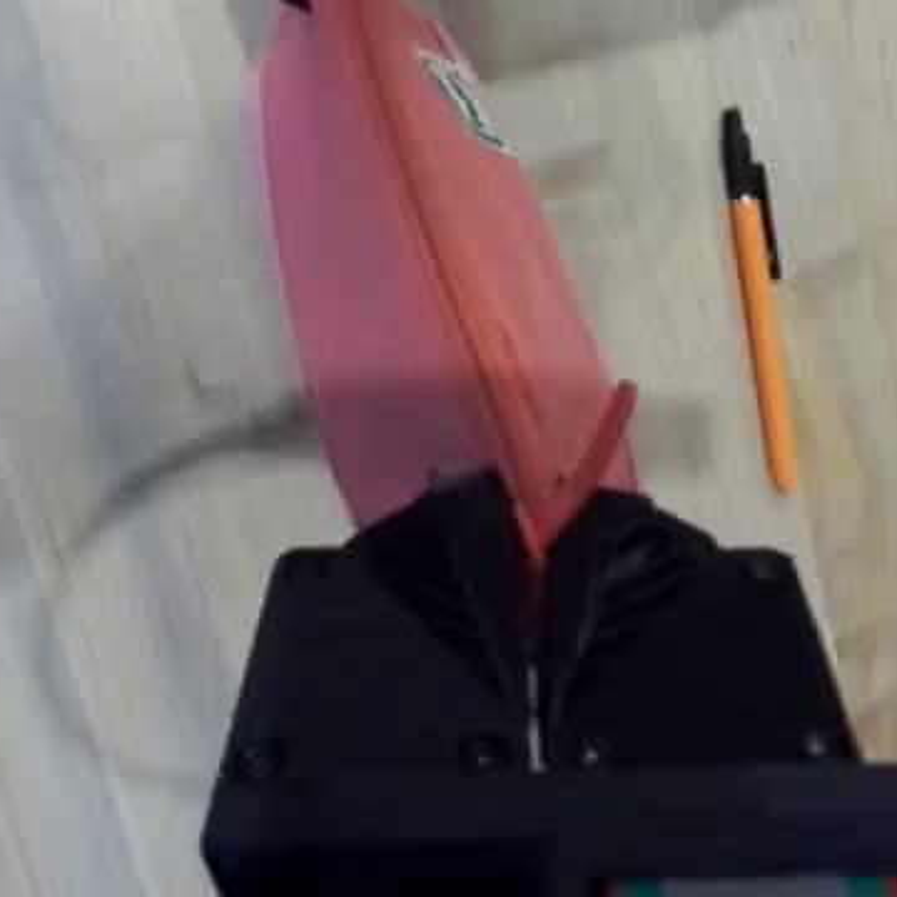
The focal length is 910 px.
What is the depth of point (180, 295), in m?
0.319
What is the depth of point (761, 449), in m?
0.357
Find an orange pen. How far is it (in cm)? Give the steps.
Position in the image: (743, 173)
Edges: (736, 111), (791, 491)
Span in pixels = √((791 - 736)² + (491 - 111)²) = 384 px
True span ≈ 14.5 cm
Distance = focal length × true span / span in pixels = 910 × 14.5 / 384 = 34.4 cm
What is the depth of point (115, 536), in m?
0.324
